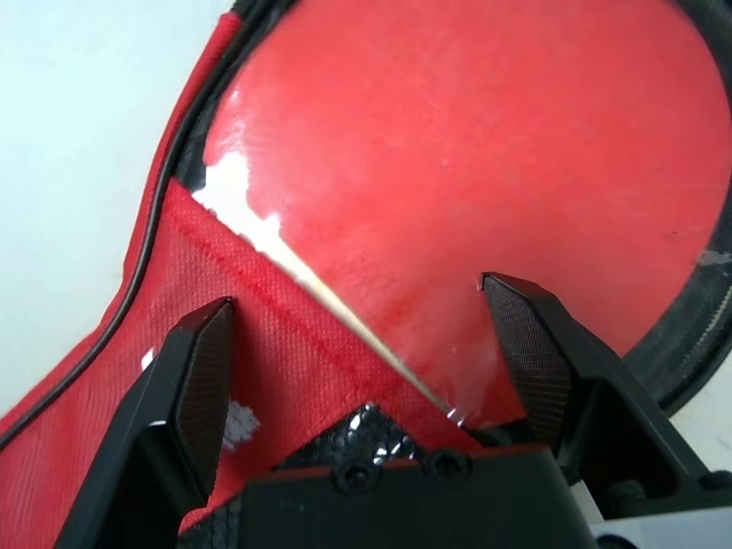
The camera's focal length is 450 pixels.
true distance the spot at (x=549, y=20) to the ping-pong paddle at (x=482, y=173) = 2.2 inches
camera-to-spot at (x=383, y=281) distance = 5.0 inches
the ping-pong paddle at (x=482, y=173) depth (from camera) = 5.4 inches
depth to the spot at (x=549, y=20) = 5.5 inches
